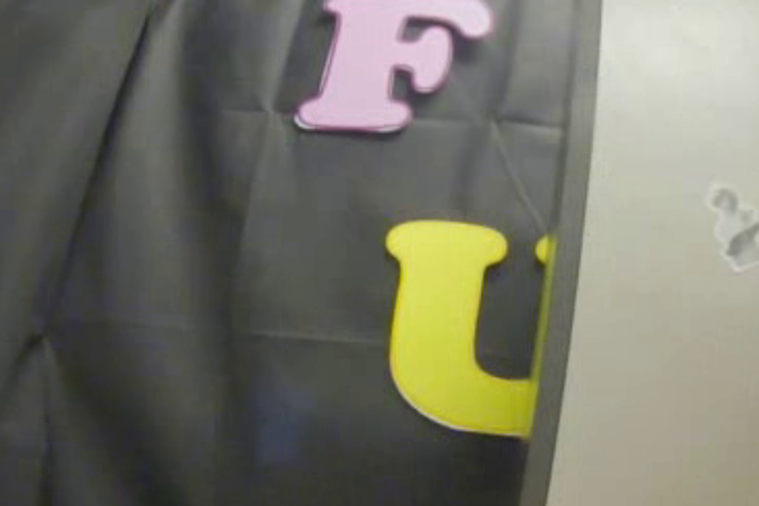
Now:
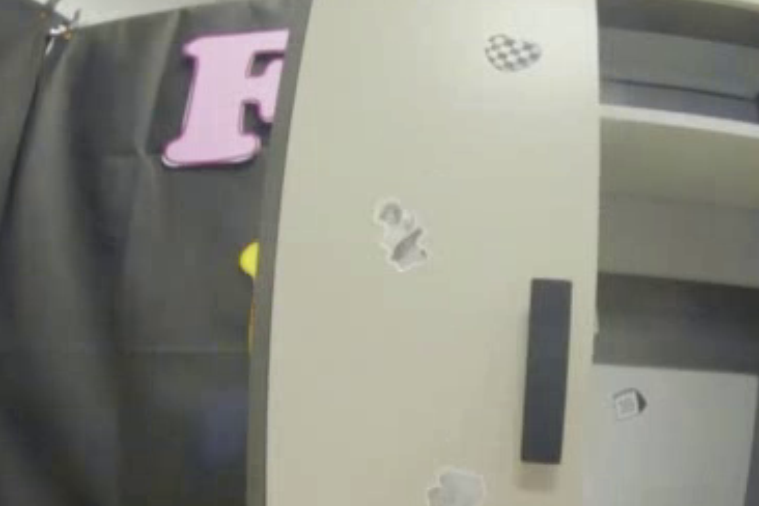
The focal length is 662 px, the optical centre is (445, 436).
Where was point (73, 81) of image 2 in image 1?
[188, 27]
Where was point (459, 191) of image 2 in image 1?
out of view
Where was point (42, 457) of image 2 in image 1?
[122, 449]
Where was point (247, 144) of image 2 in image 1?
[397, 113]
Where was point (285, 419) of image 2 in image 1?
[580, 435]
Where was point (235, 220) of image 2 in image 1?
[380, 196]
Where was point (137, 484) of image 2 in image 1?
[237, 488]
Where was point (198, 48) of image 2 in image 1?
[340, 6]
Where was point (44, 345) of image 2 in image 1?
[138, 318]
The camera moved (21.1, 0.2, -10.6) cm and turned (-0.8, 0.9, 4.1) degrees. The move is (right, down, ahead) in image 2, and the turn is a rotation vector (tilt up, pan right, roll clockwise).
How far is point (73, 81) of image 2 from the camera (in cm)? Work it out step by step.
In image 1: (188, 27)
Lens distortion: too large to triangulate
Estimated depth ≈ 97.7 cm
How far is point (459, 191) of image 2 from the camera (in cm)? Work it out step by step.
In image 1: out of view, so can't triangulate
Estimated depth ≈ 49.0 cm
